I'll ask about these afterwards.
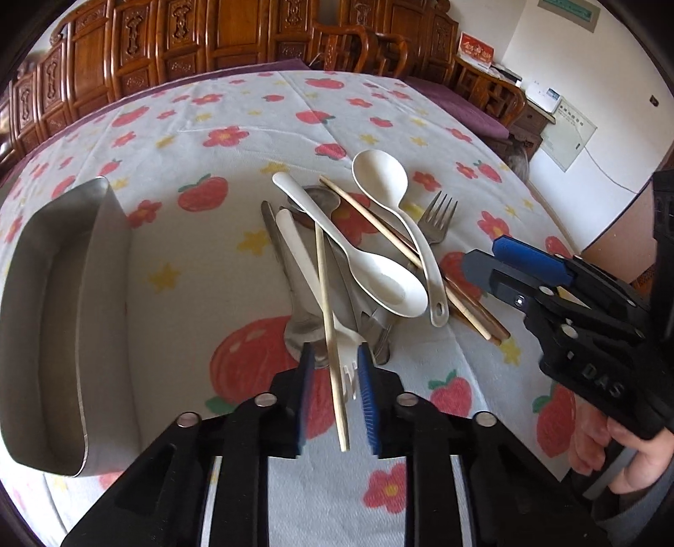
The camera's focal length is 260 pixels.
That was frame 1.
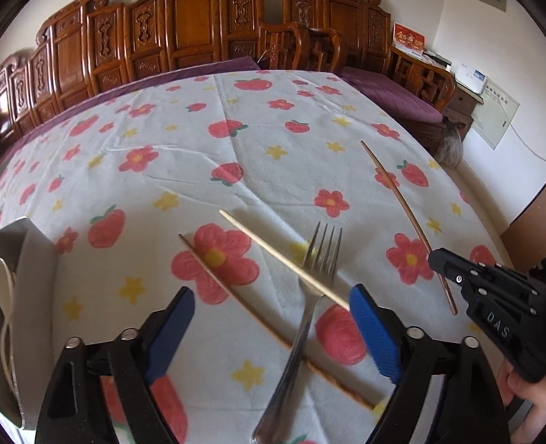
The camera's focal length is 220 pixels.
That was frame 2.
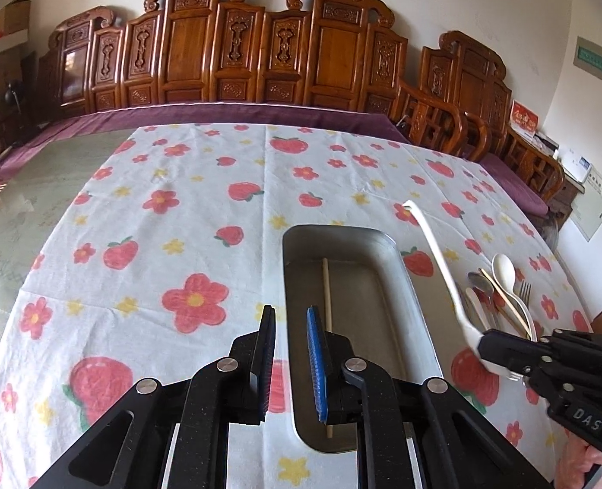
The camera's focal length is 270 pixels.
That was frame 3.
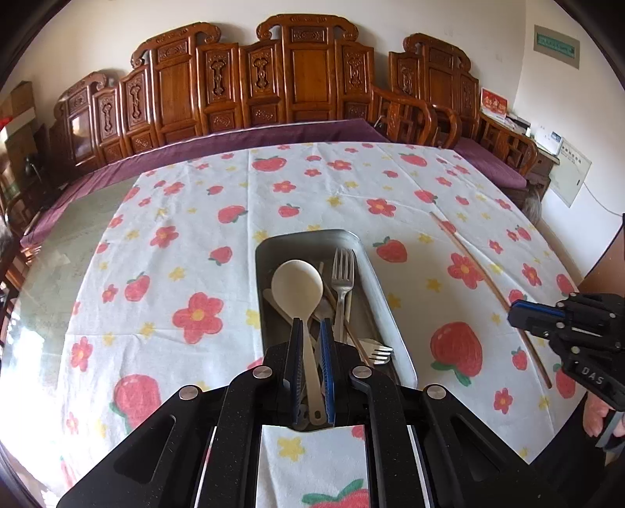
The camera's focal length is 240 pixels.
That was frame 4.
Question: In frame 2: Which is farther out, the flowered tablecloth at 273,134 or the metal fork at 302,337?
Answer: The flowered tablecloth, I'd say.

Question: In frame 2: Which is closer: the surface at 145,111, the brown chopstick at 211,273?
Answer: Pretty sure it's the brown chopstick at 211,273.

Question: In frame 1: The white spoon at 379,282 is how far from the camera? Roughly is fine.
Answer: 0.18 m from the camera.

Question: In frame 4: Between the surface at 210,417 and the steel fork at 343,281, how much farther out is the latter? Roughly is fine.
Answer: The steel fork at 343,281 is farther by 0.22 m.

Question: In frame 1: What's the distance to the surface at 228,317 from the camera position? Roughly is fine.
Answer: Around 0.15 m.

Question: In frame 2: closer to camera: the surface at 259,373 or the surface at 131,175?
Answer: Closer: the surface at 259,373

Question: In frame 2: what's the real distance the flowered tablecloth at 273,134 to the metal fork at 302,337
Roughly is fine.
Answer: Somewhere around 0.24 m.

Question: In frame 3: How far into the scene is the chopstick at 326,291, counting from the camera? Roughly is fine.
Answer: Approximately 0.28 m.

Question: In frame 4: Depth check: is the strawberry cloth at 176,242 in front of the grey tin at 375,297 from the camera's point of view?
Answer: no

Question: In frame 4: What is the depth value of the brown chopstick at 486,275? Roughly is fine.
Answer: Depth: 0.31 m.

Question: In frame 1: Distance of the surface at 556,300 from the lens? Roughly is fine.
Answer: I'd say 0.08 m.

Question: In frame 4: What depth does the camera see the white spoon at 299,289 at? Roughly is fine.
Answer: Looks like 0.26 m.

